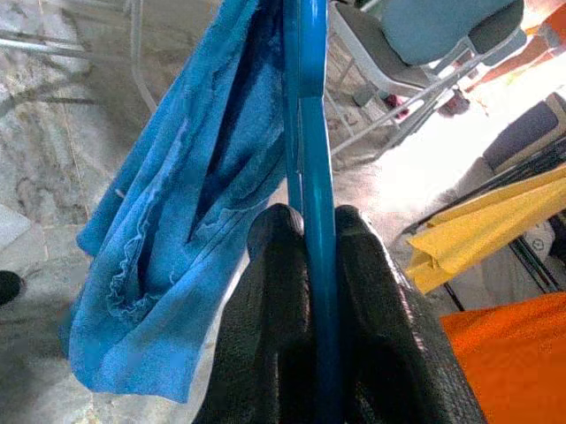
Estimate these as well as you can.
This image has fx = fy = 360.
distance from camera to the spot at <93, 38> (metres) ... 1.050
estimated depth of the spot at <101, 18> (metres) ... 1.107
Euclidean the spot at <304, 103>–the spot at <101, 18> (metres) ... 1.298
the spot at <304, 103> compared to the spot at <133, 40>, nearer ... spot at <304, 103>
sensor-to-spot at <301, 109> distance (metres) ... 0.087
